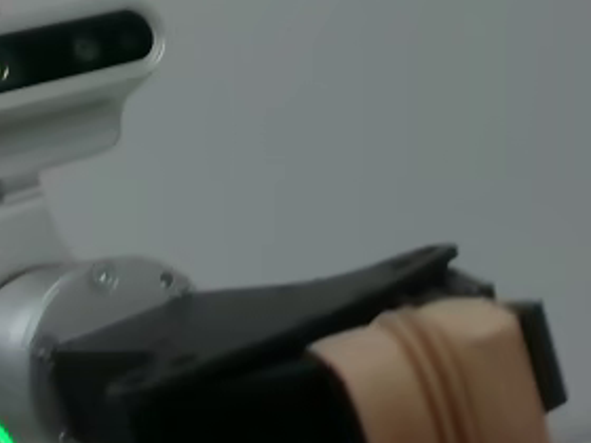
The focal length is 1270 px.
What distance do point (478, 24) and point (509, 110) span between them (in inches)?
2.40

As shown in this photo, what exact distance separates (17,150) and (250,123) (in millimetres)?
419

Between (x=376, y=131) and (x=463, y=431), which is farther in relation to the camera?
(x=376, y=131)

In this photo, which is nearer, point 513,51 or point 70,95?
point 70,95

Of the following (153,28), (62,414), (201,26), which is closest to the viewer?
(62,414)

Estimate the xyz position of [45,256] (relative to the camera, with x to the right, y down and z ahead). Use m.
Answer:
(-0.074, 0.010, 0.382)

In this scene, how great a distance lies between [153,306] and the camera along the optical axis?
34.3cm

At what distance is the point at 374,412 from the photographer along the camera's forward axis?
25.5cm

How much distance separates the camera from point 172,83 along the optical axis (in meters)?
0.77

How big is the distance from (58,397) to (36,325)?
0.02 meters

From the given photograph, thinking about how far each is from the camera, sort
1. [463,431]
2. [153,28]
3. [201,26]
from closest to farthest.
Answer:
[463,431]
[153,28]
[201,26]

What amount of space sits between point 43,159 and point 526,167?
502 mm

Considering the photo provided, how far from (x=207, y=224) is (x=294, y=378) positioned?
0.54 m

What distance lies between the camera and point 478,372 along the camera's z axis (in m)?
0.26

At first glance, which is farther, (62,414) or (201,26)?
(201,26)

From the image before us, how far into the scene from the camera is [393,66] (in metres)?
0.79

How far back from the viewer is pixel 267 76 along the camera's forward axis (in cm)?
77.8

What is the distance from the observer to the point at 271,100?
782 millimetres

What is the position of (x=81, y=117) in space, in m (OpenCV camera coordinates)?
(-0.063, -0.031, 0.376)

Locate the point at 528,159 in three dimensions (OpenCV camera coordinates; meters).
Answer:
(0.152, -0.040, 0.825)

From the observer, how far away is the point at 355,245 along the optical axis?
0.82 metres

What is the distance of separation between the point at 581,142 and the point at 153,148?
27.9cm

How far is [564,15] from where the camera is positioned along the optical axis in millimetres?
804
